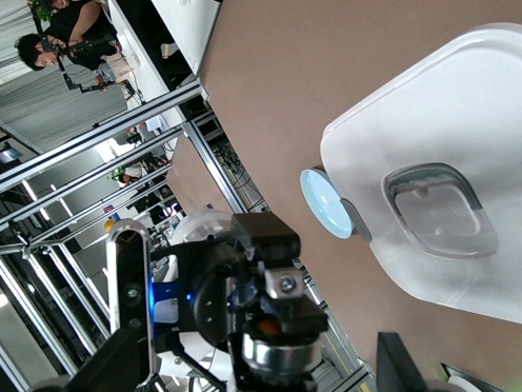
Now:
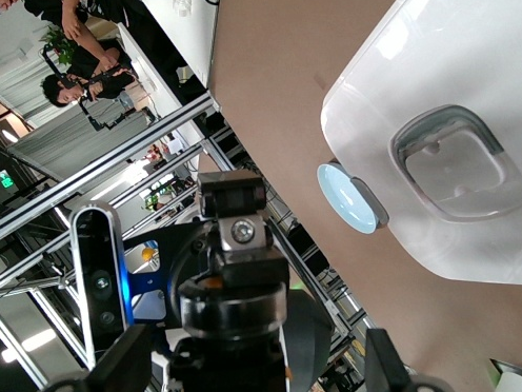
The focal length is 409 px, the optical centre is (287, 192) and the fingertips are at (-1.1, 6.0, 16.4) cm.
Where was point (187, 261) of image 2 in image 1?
[212, 282]
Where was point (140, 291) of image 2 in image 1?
[159, 299]
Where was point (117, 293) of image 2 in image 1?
[145, 303]
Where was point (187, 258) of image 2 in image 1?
[212, 279]
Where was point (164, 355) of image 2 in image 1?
[181, 357]
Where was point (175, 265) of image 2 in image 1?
[200, 283]
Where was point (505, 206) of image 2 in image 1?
[476, 251]
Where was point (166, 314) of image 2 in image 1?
[179, 319]
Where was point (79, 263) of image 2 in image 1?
[115, 278]
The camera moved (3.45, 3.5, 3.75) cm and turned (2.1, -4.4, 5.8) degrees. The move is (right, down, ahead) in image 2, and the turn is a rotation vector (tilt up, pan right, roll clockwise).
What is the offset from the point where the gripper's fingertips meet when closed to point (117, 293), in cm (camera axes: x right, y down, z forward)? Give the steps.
Match in image 1: (145, 303)
Lens distortion: small
Corrected for the turn = (145, 303) rotated by (-2.1, 4.4, -5.8) degrees = (190, 329)
Disparity in x = 190 − 117 = 73 px
Pixels from centre = 190 − 287 = -97 px
Depth = (focal length × move right − pixels from centre × move ahead) ÷ disparity = (409 × 3.45 − (-97) × 3.75) ÷ 73 = (1411.05 − (-363.75)) ÷ 73 = 1774.8 ÷ 73 = 24.3 cm
Right of the camera = (x − centre x) × depth ÷ focal length = (117 − 287) × 24.3 ÷ 409 = -10.1 cm
Down from the camera = (y − centre y) × depth ÷ focal length = (293 − 192) × 24.3 ÷ 409 = 6.0 cm
From the fingertips = (right, down, depth) − fingertips = (-10.1, 6.0, 24.3) − (-1.1, 6.0, 16.4) = (-9.0, 0.0, 7.9) cm
Between the fingers? no
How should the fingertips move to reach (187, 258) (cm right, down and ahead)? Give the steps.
Match in image 1: (212, 279)
Lens distortion: small
Corrected for the turn = (212, 279) rotated by (-2.1, 4.4, -5.8) degrees = (253, 299)
Disparity in x = 253 − 187 = 66 px
Pixels from centre = 253 − 287 = -34 px
Depth = (focal length × move right − pixels from centre × move ahead) ÷ disparity = (409 × 3.45 − (-34) × 3.75) ÷ 66 = (1411.05 − (-127.5)) ÷ 66 = 1538.55 ÷ 66 = 23.3 cm
Right of the camera = (x − centre x) × depth ÷ focal length = (187 − 287) × 23.3 ÷ 409 = -5.7 cm
Down from the camera = (y − centre y) × depth ÷ focal length = (258 − 192) × 23.3 ÷ 409 = 3.8 cm
From the fingertips = (right, down, depth) − fingertips = (-5.7, 3.8, 23.3) − (-1.1, 6.0, 16.4) = (-4.6, -2.2, 6.9) cm
Between the fingers? no
